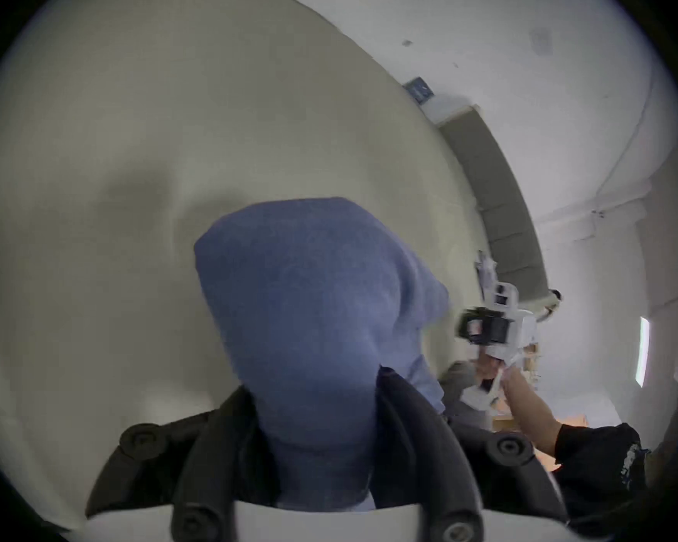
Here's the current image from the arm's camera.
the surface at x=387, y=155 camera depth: 31.1 centimetres.
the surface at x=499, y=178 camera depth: 87.8 centimetres.
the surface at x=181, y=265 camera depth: 9.3 centimetres.
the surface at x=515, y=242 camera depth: 83.6 centimetres.
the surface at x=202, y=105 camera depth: 10.8 centimetres.
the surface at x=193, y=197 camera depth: 10.2 centimetres.
